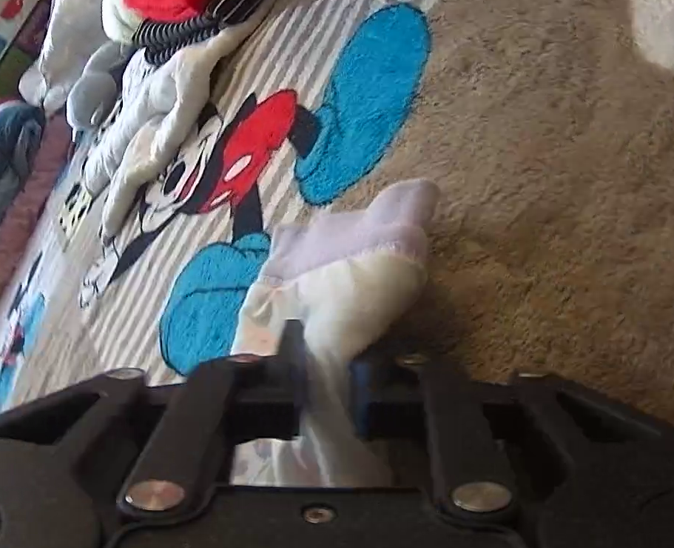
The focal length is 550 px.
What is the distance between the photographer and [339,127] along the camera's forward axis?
24.4 cm

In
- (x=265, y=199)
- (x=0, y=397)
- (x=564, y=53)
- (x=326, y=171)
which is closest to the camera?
(x=564, y=53)

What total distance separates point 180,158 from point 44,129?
934mm

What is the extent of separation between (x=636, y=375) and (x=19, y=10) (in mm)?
1821

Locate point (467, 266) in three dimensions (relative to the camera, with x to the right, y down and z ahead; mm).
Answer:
(37, -2, 155)

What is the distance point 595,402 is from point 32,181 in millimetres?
1300

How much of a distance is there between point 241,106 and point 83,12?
3.010ft

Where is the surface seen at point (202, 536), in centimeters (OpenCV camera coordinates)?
(-1.5, 3.1, 5.7)

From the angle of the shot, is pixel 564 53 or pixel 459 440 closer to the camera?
pixel 459 440

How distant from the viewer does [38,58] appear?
1.433 m

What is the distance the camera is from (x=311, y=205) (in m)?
0.233

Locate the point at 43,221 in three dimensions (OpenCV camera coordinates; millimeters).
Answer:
(-600, -95, 1013)

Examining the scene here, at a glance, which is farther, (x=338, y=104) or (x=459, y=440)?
(x=338, y=104)

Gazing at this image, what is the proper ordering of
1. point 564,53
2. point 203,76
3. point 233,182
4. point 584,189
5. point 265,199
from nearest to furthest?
point 584,189 < point 564,53 < point 265,199 < point 233,182 < point 203,76

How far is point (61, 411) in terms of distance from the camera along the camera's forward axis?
0.079 m

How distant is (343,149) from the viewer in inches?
9.20

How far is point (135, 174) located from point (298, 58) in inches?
7.50

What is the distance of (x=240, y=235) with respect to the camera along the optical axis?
0.276 metres

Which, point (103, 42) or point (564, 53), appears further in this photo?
point (103, 42)

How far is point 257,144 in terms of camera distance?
31.7 centimetres

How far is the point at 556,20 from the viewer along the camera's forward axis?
16.4 cm

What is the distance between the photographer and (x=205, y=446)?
7.3cm

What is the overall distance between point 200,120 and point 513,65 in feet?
0.982
